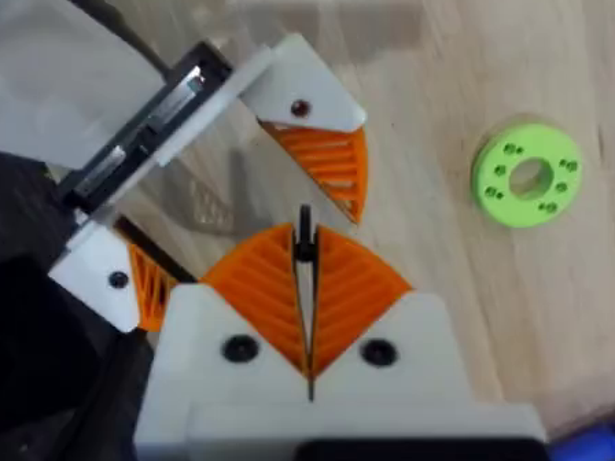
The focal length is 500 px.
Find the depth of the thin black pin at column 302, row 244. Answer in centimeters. 18.5
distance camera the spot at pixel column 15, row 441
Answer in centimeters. 157.3
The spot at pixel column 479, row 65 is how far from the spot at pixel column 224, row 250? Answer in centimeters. 26.7
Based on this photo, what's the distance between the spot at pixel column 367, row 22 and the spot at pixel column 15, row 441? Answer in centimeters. 173.8
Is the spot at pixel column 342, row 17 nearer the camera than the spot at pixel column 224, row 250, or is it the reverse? spot at pixel column 342, row 17
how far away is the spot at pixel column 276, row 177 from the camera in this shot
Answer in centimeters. 43.1
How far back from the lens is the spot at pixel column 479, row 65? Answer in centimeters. 40.5
